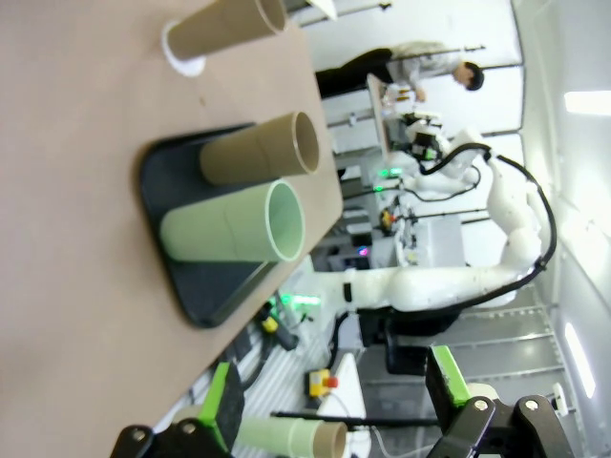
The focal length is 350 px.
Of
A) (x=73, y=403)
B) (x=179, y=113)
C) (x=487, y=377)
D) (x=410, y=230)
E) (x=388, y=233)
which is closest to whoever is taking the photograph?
(x=73, y=403)

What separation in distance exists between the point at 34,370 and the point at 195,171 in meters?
0.334

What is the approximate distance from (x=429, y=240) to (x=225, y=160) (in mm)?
2255

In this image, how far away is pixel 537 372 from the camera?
275.2 cm

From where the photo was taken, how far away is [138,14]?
14.38 inches

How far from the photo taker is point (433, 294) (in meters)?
0.846

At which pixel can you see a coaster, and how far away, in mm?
(193, 69), 473 mm

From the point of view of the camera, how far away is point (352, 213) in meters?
2.705

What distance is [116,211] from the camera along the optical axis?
0.345 meters

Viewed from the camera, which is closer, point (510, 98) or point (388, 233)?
point (388, 233)

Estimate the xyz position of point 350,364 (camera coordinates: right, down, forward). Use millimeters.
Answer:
(173, 501, 1276)

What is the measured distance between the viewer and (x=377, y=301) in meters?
0.935

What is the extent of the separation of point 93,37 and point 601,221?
3686mm

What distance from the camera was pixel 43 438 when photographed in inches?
8.49

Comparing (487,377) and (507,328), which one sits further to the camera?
(507,328)

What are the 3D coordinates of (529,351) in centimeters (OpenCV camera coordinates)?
(241.0, 125.8, 307.0)

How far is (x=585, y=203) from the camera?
2.729 meters

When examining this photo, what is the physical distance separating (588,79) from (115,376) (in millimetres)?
3867
